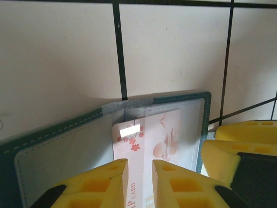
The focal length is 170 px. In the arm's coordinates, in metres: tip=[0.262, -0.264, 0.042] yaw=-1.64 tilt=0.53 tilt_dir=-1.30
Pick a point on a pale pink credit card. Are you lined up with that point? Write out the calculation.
Pale pink credit card: pixel (151, 138)
Where the gripper would land: (120, 145)
Error right in the picture ≈ 0.025 m
Error up in the picture ≈ -0.002 m
Picture right, in the arm's axes = (cos(yaw), sin(yaw)) = (cos(-1.64), sin(-1.64)) = (-0.069, -0.998)
Picture up, in the arm's axes = (-sin(yaw), cos(yaw)) = (0.998, -0.069)
Move = error right × picture right + error up × picture up = 0.025 × (-0.069, -0.998) + (-0.002) × (0.998, -0.069) = (-0.004, -0.025) m
New position = tip + move = (0.262, -0.264) + (-0.004, -0.025) = (0.258, -0.289) m
Distance to move = √((-0.004)² + (-0.025)²) = 0.025 m
Lined up (within 0.02 m)? 0.025 ≥ 0.02, so no
